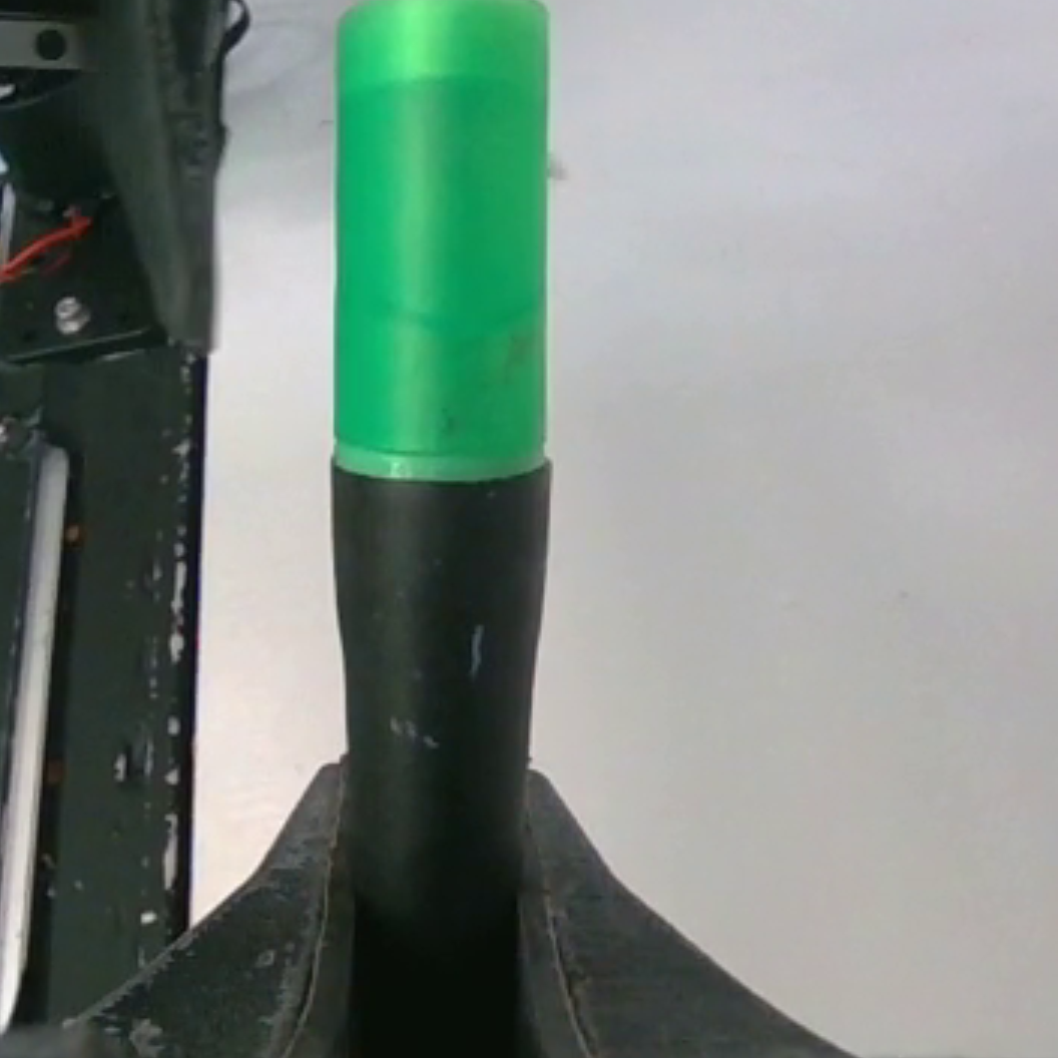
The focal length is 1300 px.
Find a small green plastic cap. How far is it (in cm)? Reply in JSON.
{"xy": [437, 46], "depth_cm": 8.5}
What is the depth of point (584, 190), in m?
0.50
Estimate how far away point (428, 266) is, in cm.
8.9
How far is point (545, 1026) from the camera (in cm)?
8.1
